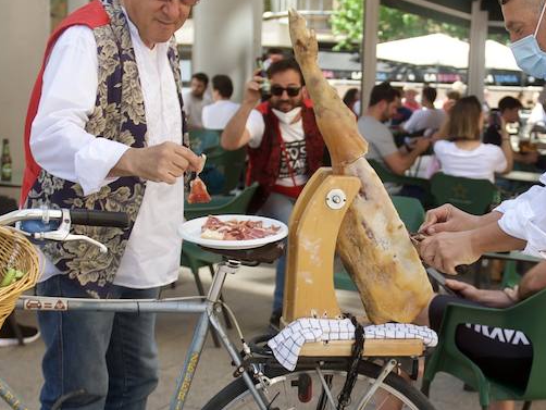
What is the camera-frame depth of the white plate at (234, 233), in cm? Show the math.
Edges: (180, 232), (288, 232)
True size parallel to the image plane ~ 28.2 cm
Size in pixels = 288 - 180 = 108 px
Focal length ~ 1120 px
Depth = focal length * true size / size in pixels = 1120 * 28.2 / 108 = 292.4 cm
